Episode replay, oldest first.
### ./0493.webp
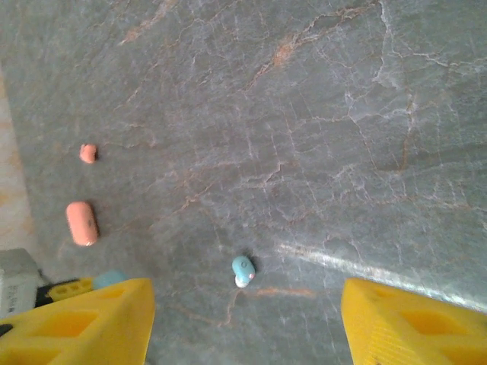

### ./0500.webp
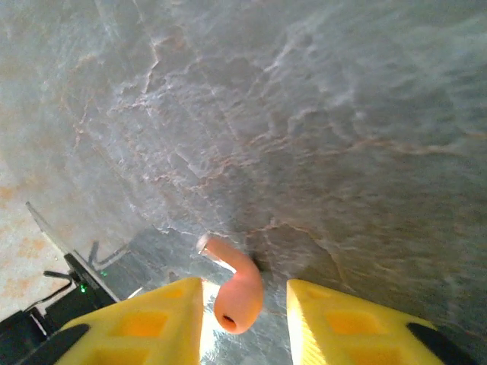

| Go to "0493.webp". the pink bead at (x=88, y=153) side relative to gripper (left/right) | Left |
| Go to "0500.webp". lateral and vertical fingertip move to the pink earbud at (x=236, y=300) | 4 mm to the left, then 5 mm down |
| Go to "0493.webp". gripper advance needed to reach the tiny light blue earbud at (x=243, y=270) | 112 mm |
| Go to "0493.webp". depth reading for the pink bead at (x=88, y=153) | 352 mm |
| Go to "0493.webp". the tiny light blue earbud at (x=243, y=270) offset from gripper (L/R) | 3 mm to the left |
